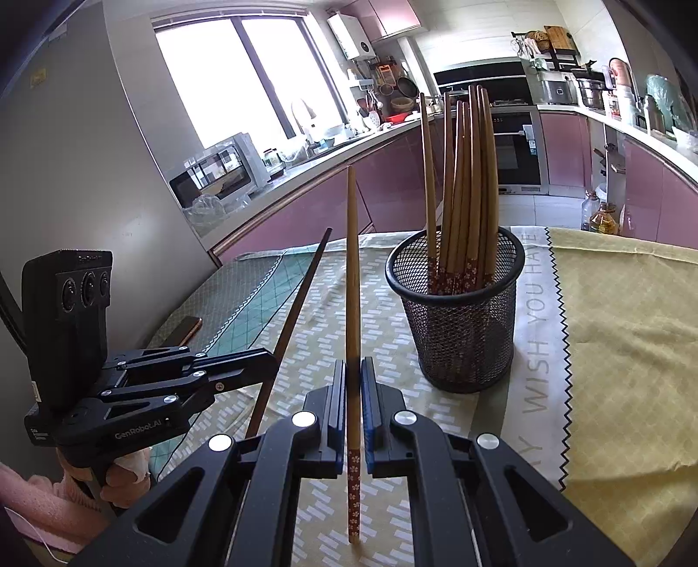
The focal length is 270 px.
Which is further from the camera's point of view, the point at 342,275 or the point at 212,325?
the point at 212,325

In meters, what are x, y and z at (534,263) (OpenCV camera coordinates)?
(0.199, -0.042, 0.240)

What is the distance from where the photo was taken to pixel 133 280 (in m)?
0.435

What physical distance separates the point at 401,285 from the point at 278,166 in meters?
1.330

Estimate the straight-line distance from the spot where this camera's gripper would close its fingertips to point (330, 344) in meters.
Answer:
0.150

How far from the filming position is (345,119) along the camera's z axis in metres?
1.986

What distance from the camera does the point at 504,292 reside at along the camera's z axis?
12.5cm

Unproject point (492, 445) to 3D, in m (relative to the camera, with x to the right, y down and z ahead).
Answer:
(0.041, 0.041, 0.061)

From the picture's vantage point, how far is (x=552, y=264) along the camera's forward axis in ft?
0.753

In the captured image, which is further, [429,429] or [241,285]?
[241,285]

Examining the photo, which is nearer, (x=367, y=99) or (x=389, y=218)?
(x=389, y=218)

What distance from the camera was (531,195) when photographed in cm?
175.2

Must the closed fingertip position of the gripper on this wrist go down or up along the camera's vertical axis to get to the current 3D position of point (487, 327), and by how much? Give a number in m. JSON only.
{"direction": "up", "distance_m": 0.022}

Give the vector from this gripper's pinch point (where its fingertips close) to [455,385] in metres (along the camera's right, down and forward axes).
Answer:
(0.077, 0.025, 0.052)

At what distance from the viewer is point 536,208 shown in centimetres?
159.4

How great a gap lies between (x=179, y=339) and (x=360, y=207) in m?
0.974

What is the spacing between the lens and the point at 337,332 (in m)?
0.288

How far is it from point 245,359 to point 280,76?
7.107 feet

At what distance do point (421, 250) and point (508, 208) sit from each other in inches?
80.42

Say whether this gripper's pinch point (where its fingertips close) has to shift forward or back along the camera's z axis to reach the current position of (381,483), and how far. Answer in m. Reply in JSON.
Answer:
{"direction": "forward", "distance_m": 0.022}

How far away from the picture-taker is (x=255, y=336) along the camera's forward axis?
33.8 centimetres

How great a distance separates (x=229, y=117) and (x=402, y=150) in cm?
108.5

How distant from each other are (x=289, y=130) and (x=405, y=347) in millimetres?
1859

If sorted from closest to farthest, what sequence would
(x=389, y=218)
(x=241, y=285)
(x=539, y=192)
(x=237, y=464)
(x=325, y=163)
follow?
(x=237, y=464) < (x=241, y=285) < (x=325, y=163) < (x=389, y=218) < (x=539, y=192)

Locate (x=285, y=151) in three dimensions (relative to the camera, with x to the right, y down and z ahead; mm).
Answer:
(-389, -901, 1398)

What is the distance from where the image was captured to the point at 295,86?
153.4cm

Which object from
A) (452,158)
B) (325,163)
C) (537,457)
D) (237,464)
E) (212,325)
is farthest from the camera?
(325,163)
